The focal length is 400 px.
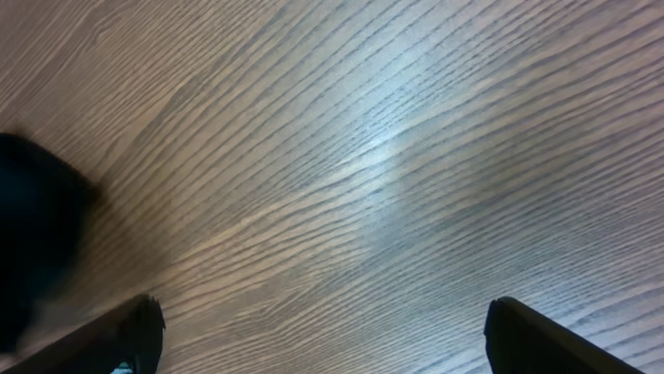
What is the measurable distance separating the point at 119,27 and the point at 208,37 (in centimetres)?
8.7

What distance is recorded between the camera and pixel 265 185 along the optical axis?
313 millimetres

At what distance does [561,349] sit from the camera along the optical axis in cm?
6.9

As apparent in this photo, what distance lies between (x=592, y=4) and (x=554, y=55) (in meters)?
0.034

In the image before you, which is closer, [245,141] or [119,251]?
[245,141]

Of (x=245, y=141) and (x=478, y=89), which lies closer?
(x=478, y=89)

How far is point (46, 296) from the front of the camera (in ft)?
1.316

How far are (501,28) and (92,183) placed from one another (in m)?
0.364

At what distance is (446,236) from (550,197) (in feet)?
0.235

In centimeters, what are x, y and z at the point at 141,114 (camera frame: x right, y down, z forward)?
(-16.4, -6.2, 33.3)

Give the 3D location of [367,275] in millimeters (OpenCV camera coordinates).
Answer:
(27, 67, 304)

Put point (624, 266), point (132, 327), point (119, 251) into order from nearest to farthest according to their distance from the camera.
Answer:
point (132, 327)
point (624, 266)
point (119, 251)

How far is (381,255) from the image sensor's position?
29.8 centimetres

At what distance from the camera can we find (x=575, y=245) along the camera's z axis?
0.260 metres

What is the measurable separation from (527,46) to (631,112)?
0.073m

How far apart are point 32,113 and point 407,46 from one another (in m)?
0.355

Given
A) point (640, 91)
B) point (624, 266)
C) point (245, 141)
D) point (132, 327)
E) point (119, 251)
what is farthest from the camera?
point (119, 251)

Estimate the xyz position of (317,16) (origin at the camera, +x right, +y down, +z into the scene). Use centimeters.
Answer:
(-1.0, -12.3, 27.8)

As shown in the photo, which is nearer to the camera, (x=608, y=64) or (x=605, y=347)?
(x=608, y=64)

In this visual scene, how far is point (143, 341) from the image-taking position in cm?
8.6

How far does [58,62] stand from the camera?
34.7 centimetres

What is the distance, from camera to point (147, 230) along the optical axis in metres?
0.354

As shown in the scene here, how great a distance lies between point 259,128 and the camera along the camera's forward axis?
306mm
